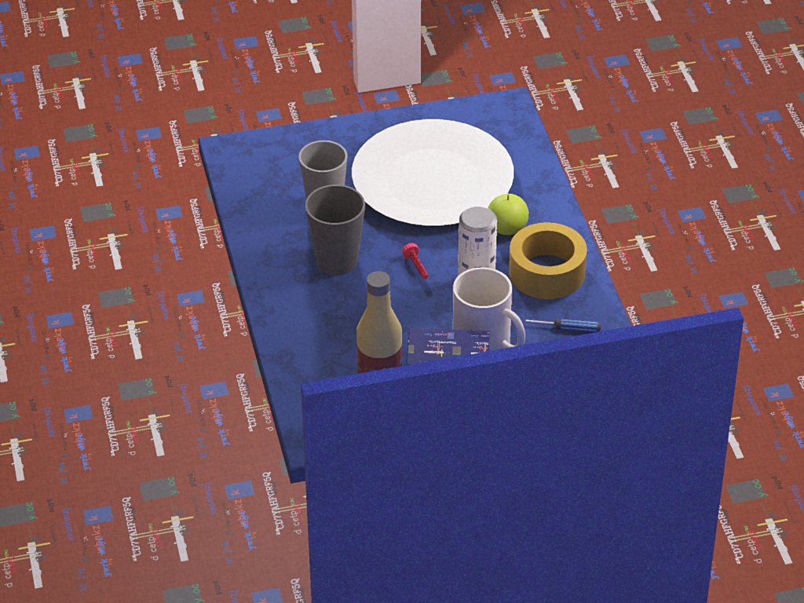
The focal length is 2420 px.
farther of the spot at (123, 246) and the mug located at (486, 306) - the spot at (123, 246)
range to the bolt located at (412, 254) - 11.5 ft
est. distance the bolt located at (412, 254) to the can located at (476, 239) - 0.5 ft
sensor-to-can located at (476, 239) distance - 11.1 ft
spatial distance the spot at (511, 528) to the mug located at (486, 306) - 1.1 ft
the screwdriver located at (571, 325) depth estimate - 11.1 ft
